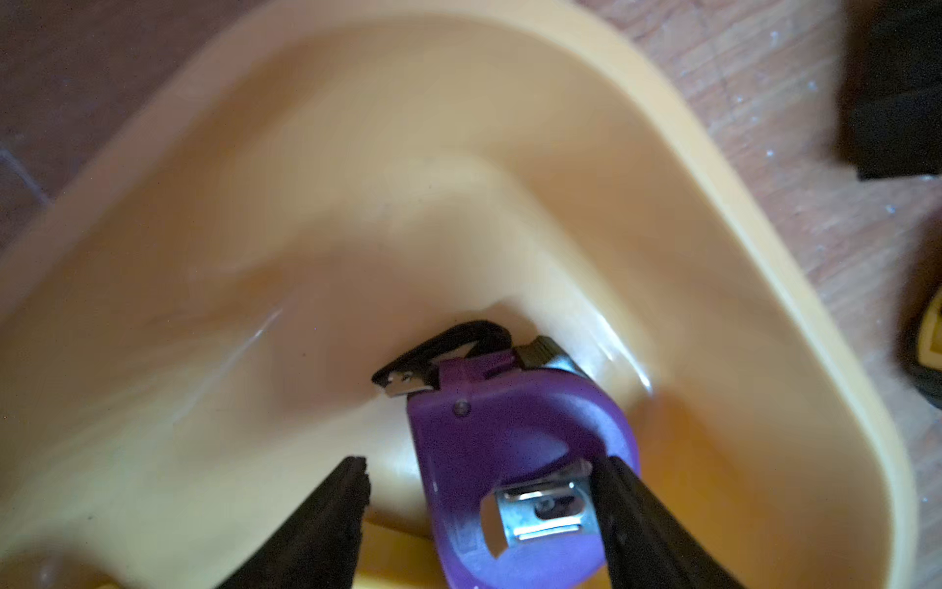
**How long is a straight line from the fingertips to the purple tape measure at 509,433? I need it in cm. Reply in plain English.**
From the fingertips, the distance to the purple tape measure at 509,433 comes to 1.8 cm.

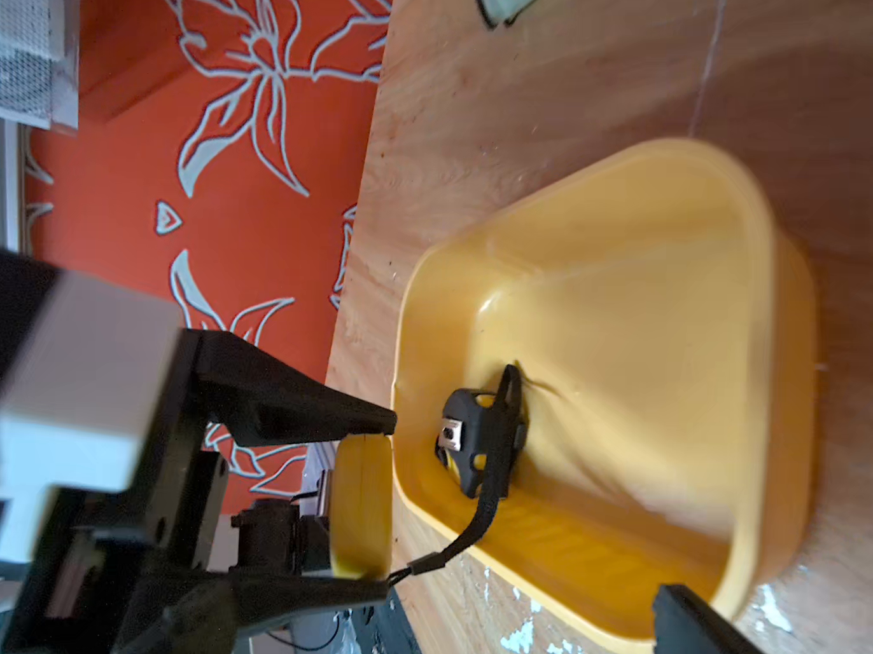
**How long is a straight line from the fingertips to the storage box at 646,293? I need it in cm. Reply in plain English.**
From the fingertips, the distance to the storage box at 646,293 comes to 17.8 cm.

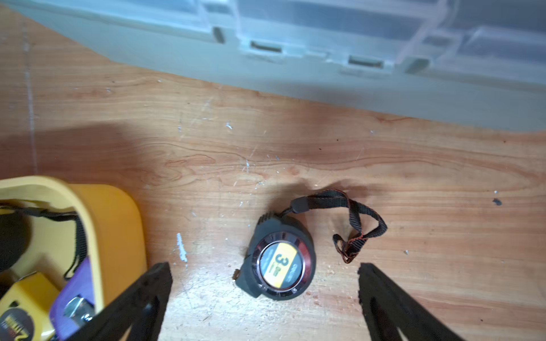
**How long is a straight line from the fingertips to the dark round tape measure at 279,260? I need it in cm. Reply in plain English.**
From the fingertips, the distance to the dark round tape measure at 279,260 comes to 6.0 cm.

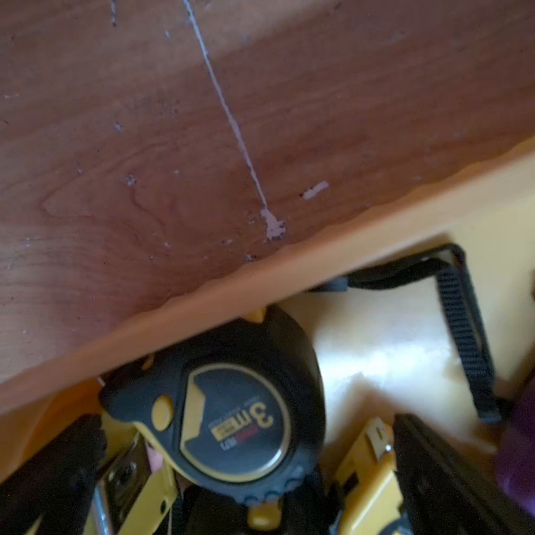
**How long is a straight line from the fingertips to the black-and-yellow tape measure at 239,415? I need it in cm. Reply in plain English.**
From the fingertips, the distance to the black-and-yellow tape measure at 239,415 comes to 0.9 cm.

